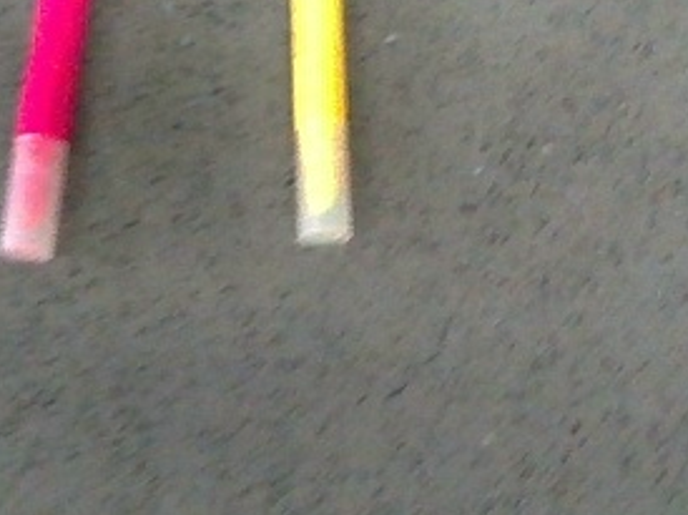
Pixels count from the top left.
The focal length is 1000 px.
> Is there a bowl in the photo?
No, there is no bowl in the photo.
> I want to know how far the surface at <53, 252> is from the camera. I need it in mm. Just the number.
292
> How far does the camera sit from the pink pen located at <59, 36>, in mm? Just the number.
303
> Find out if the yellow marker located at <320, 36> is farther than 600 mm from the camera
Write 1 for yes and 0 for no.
0
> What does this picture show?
It shows a pink stick-like object and a yellow one, both with pale tips, against a grey speckled surface.
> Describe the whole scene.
Two slender, brightly coloured objects, one pink and one yellow, extend down from the top edge over a grey, speckled surface. Each ends in a pale, translucent-looking tip. The rest of the surface is bare, and the image is somewhat blurry.
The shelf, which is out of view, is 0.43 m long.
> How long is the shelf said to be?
0.43 m
